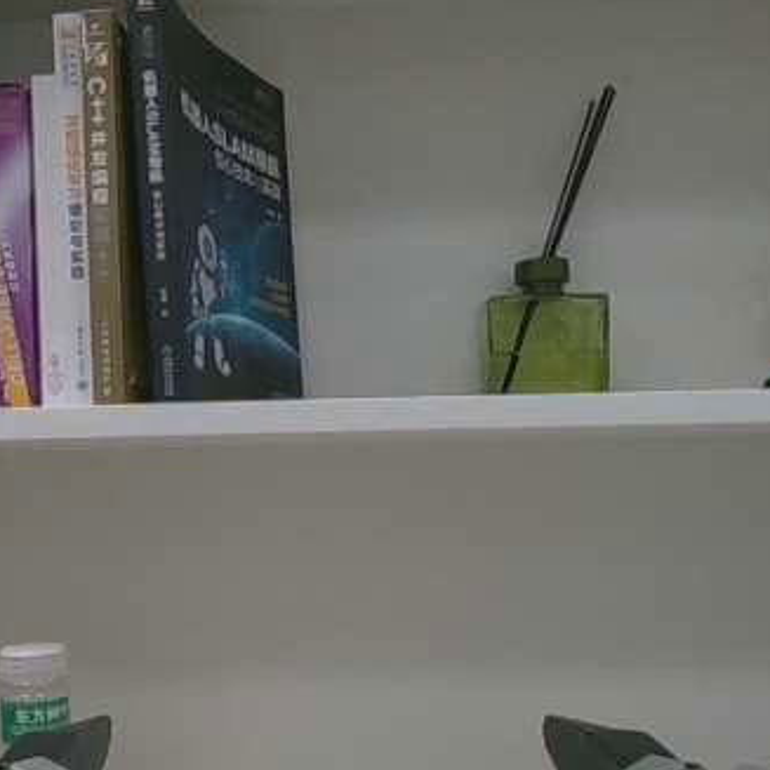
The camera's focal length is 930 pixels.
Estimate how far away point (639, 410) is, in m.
0.493
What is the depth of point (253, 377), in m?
0.638
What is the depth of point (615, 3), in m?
0.703
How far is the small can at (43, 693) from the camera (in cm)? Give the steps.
Actual span ≈ 3.9 cm
Edge pixels: (1, 695), (70, 692)
Apparent span = √((70 - 1)² + (695 - 692)²) = 69 px
Distance = focal length × actual span / apparent span = 930 × 3.9 / 69 = 52.6 cm
